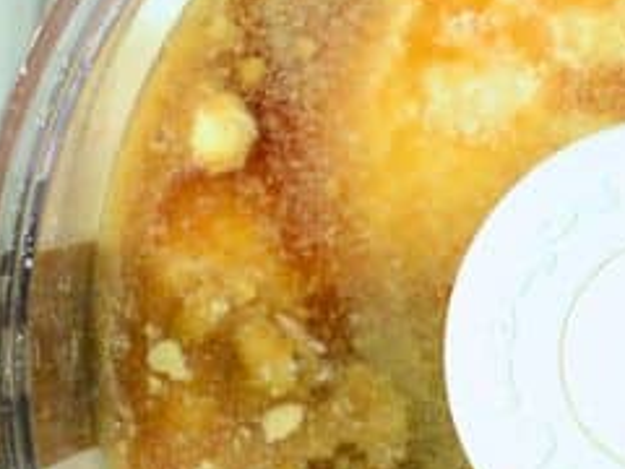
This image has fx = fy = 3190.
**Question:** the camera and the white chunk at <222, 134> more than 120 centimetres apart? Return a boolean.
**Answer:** False

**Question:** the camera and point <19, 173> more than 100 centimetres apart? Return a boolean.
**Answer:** False

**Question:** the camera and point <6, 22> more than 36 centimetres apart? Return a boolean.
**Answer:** True

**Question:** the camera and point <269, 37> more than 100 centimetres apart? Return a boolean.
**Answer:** False

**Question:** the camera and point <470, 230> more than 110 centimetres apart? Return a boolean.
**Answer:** False

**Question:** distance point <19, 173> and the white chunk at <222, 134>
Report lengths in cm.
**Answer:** 3.0 centimetres

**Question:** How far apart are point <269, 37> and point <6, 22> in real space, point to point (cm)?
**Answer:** 9.1 centimetres

